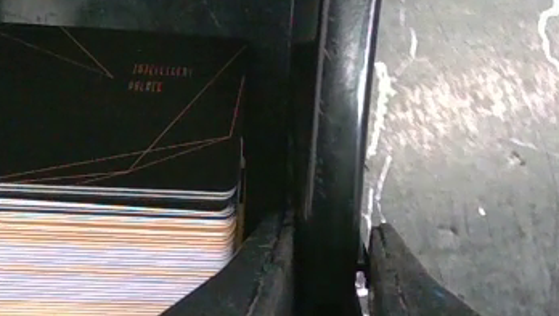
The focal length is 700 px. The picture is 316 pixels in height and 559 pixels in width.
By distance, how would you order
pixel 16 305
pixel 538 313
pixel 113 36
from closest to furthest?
1. pixel 16 305
2. pixel 113 36
3. pixel 538 313

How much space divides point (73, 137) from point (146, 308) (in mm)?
36

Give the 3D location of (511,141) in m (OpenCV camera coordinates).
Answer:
(0.069, -0.005, 0.201)

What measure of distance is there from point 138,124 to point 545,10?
11.8 cm

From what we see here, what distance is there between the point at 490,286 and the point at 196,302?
147 mm

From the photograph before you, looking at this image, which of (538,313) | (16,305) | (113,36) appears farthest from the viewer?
(538,313)

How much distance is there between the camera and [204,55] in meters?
0.165

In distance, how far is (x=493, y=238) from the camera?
21.3 cm

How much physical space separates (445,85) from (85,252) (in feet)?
0.365

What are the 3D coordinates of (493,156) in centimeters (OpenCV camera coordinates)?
(6.5, 0.0, 20.3)

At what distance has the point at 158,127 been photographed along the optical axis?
142mm

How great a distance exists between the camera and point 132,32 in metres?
0.177

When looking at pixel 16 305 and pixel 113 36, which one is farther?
pixel 113 36

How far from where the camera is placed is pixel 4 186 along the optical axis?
0.127 m

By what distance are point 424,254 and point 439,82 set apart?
0.055m

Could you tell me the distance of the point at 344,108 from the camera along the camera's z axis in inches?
4.13

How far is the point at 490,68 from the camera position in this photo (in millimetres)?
194

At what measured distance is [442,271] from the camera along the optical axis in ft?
0.710

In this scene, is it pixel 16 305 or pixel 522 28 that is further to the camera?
pixel 522 28

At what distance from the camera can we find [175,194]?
129 millimetres

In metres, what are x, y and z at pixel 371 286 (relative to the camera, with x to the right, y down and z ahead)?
(0.015, 0.021, 0.112)
